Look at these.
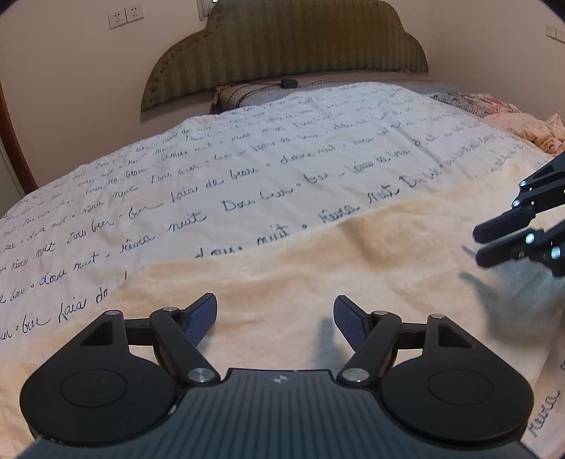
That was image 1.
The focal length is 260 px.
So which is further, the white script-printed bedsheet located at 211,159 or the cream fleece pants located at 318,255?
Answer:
Between the white script-printed bedsheet located at 211,159 and the cream fleece pants located at 318,255, the more distant from the lens is the white script-printed bedsheet.
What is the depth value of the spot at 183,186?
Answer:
The camera sees the spot at 183,186 at a depth of 0.326 meters.
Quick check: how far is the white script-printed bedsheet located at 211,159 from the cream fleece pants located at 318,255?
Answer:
Going straight from the white script-printed bedsheet located at 211,159 to the cream fleece pants located at 318,255 covers 0.261 meters.
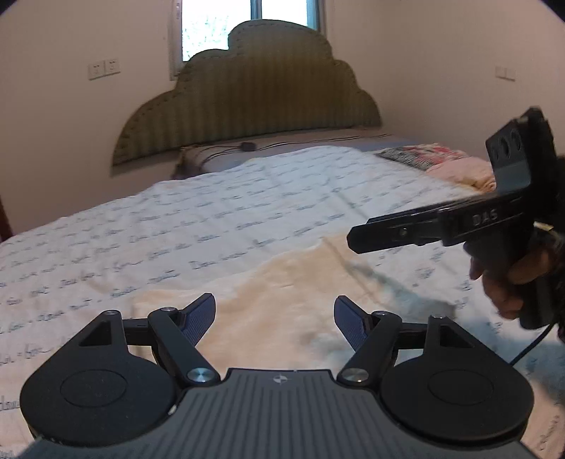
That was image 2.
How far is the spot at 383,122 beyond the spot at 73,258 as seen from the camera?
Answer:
The extra depth of the spot at 383,122 over the spot at 73,258 is 1.817 meters.
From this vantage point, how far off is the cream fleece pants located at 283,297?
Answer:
In this image, the depth of the cream fleece pants located at 283,297 is roughly 0.260 meters.
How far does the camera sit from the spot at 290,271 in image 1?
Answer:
The spot at 290,271 in image 1 sits 0.185 meters from the camera.
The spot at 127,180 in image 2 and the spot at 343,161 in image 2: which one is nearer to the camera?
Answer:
Comparing how far the spot at 127,180 in image 2 and the spot at 343,161 in image 2 are from the camera, the nearer is the spot at 343,161 in image 2.
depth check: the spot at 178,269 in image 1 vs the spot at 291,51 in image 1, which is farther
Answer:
Of the spot at 178,269 in image 1 and the spot at 291,51 in image 1, the one with the larger depth is the spot at 291,51 in image 1.
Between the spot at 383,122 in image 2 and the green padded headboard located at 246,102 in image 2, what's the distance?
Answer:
From the spot at 383,122 in image 2 to the green padded headboard located at 246,102 in image 2 it is 1.420 meters.
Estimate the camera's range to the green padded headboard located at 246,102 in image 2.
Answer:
Looking through the camera, the green padded headboard located at 246,102 in image 2 is about 1.400 meters away.
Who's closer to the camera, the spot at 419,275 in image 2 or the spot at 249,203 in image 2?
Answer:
Of the spot at 419,275 in image 2 and the spot at 249,203 in image 2, the one in front from the camera's view is the spot at 419,275 in image 2.
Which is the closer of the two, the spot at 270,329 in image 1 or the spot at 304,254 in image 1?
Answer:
Of the spot at 304,254 in image 1 and the spot at 270,329 in image 1, the one nearer the lens is the spot at 270,329 in image 1.
